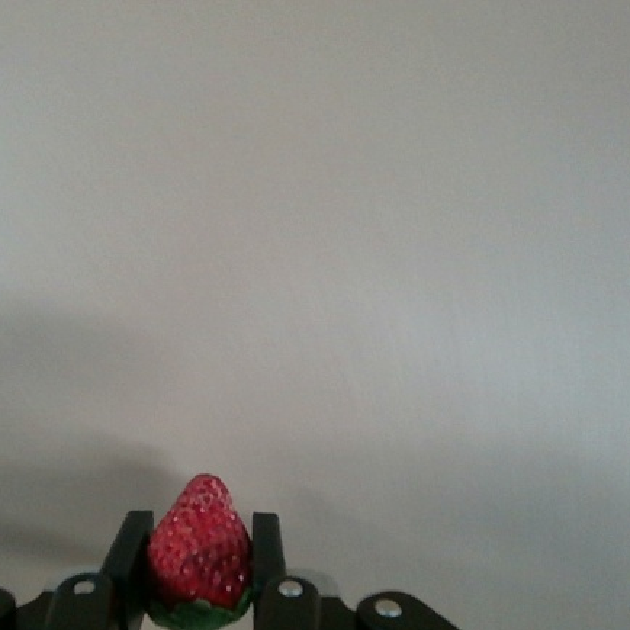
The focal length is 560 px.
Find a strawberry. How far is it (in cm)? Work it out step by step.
Position in the image: (198, 550)
Edge pixels: (147, 553), (250, 553)
Apparent size = 250 - 147 = 103 px
Actual size ≈ 2.5 cm
Depth = focal length × actual size / apparent size = 560 × 2.5 / 103 = 13.6 cm
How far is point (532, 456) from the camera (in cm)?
21.2
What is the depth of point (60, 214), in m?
0.201
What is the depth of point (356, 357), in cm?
20.8
